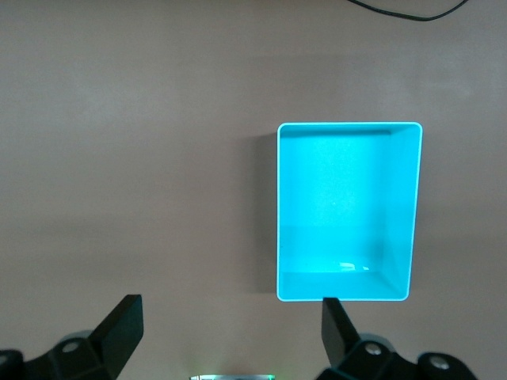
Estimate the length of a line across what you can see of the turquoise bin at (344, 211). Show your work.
Actual size ≈ 24.7 cm
Edges: (277, 211), (416, 212)
Size in pixels = sqrt((416 - 277)^2 + (212 - 211)^2) = 139 px
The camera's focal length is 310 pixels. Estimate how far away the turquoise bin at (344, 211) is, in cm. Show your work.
Distance = focal length * actual size / size in pixels = 310 * 24.7 / 139 = 55.1 cm
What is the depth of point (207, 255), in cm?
63.1
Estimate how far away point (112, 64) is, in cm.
57.2
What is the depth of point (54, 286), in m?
0.647
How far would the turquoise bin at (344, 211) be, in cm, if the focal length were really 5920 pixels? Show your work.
Distance = focal length * actual size / size in pixels = 5920 * 24.7 / 139 = 1052.0 cm
